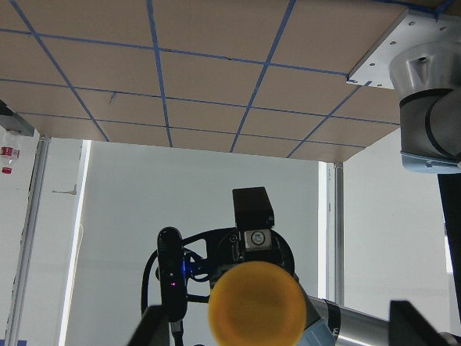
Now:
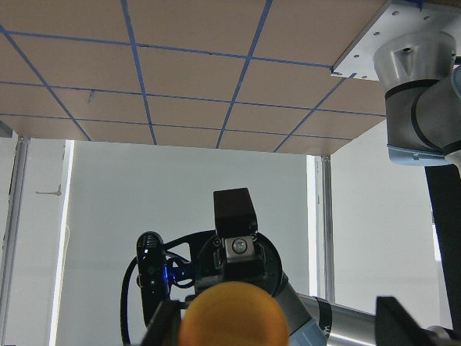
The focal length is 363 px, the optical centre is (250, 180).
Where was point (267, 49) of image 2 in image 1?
[285, 56]
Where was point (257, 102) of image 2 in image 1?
[273, 107]
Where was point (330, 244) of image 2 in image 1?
[341, 251]
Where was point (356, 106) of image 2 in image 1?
[371, 114]
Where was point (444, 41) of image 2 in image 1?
[459, 52]
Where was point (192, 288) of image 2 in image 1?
[207, 282]
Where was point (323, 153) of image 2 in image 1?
[335, 160]
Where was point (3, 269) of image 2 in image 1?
[20, 263]
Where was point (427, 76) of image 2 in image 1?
[441, 85]
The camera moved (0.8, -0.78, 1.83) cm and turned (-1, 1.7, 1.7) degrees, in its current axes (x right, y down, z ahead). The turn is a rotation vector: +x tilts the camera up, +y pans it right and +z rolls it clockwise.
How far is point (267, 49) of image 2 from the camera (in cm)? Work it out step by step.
Same point in image 1: (285, 56)
Lens distortion: small
Without the rotation = (285, 56) rotated by (1, -1.7, -1.7) degrees = (271, 48)
Disparity in x = 271 - 267 = 4 px, too small to triangulate
Estimated depth ≈ 75.1 cm
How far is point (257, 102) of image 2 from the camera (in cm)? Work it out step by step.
Same point in image 1: (273, 107)
Lens distortion: small
Without the rotation = (273, 107) rotated by (1, -1.7, -1.7) degrees = (260, 100)
Disparity in x = 260 - 257 = 3 px, too small to triangulate
Estimated depth ≈ 101.2 cm
